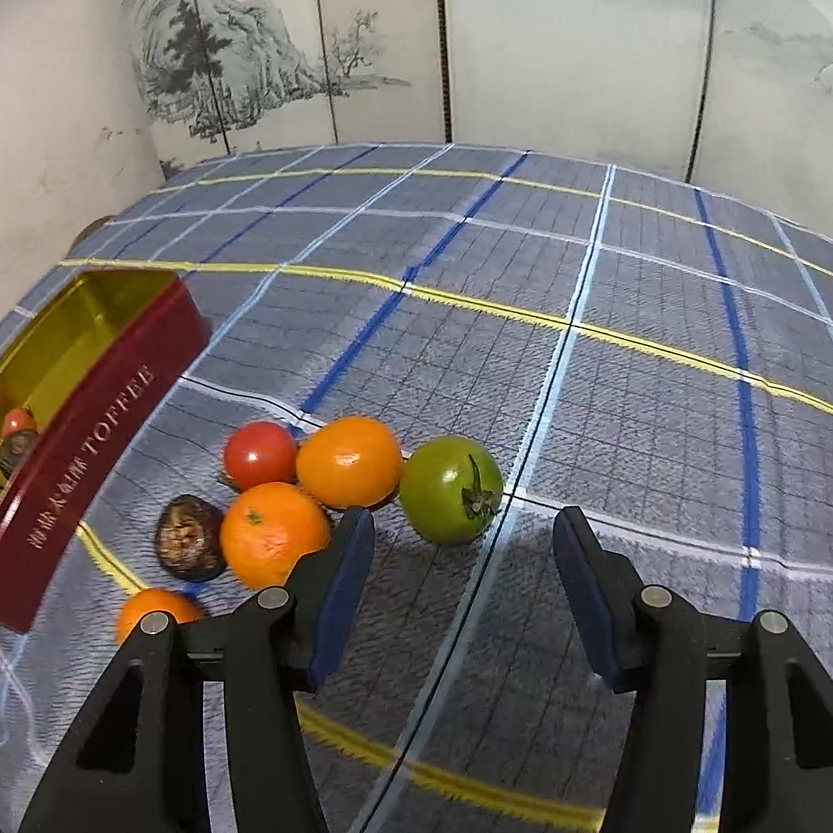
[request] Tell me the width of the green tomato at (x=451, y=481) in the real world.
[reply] 3.5 cm
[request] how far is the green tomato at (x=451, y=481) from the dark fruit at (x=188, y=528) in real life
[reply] 10.2 cm
